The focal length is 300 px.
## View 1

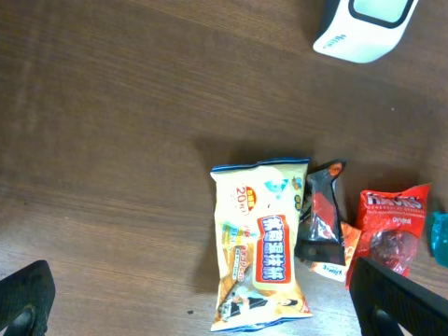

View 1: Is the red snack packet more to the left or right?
right

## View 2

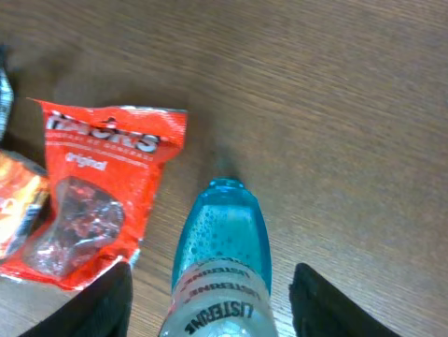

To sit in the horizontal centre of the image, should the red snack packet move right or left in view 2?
right

